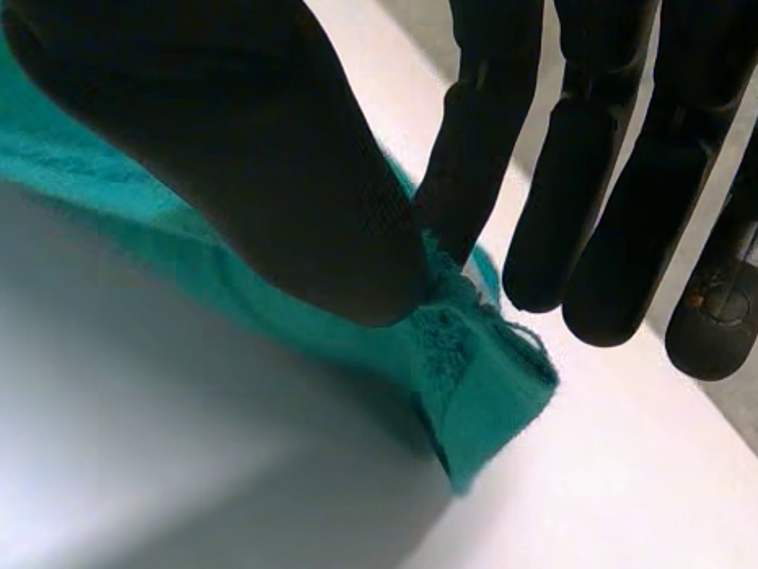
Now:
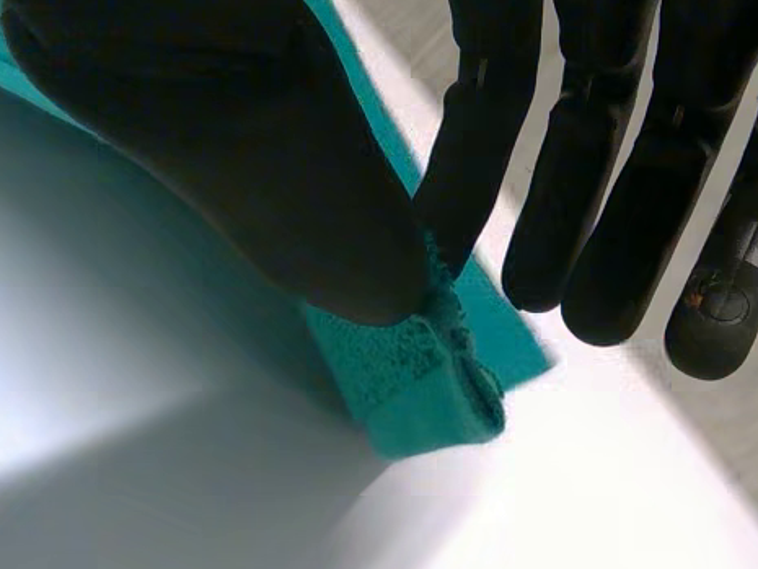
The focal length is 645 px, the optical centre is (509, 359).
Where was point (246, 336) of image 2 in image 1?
[335, 379]
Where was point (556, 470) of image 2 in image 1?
[597, 475]
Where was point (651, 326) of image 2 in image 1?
hidden
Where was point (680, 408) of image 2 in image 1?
[725, 409]
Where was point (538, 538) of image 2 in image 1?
[579, 536]
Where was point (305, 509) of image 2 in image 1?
[385, 517]
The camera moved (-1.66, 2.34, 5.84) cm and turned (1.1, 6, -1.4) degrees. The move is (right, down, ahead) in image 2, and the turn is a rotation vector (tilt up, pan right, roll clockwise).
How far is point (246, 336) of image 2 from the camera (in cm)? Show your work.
In image 1: (335, 379)
Lens distortion: small
Without the rotation = (335, 379) rotated by (-1.1, -6, 1.4) degrees = (259, 387)
Disparity in y = 387 - 336 = 51 px
Pixels from centre = 387 - 359 = 28 px
Depth = (focal length * move down - pixels from centre * move ahead) / disparity = (645 * 2.34 - 28 * 5.84) / 51 = (1509.3 - 163.52) / 51 = 1345.78 / 51 = 26.4 cm
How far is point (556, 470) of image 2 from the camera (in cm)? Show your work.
In image 1: (597, 475)
Lens distortion: small
Without the rotation = (597, 475) rotated by (-1.1, -6, 1.4) degrees = (526, 488)
Disparity in x = 526 - 556 = -30 px
Pixels from centre = 526 - 509 = 17 px
Depth = (focal length * move right - pixels from centre * move ahead) / disparity = (645 * (-1.66) - 17 * 5.84) / (-30) = (-1070.7 - 99.28) / (-30) = -1169.98 / (-30) = 39.0 cm
